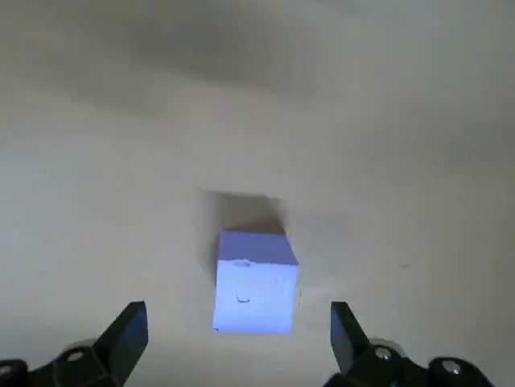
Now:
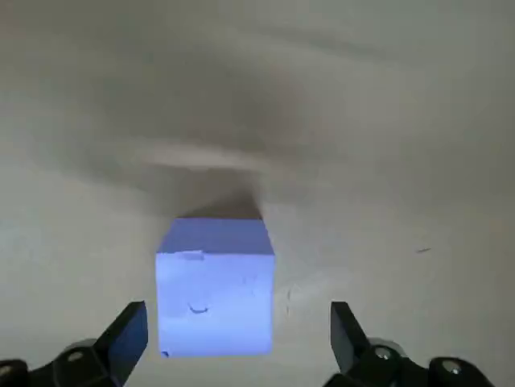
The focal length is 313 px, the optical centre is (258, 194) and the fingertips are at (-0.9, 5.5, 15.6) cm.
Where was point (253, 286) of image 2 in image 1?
[281, 286]
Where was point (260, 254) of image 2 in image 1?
[288, 264]
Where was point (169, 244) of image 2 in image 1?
[224, 253]
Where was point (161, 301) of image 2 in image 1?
[219, 292]
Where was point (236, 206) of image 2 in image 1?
[266, 223]
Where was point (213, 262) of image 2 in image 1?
[256, 268]
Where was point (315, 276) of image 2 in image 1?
[324, 281]
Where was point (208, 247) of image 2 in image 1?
[252, 257]
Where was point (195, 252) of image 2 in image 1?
[245, 261]
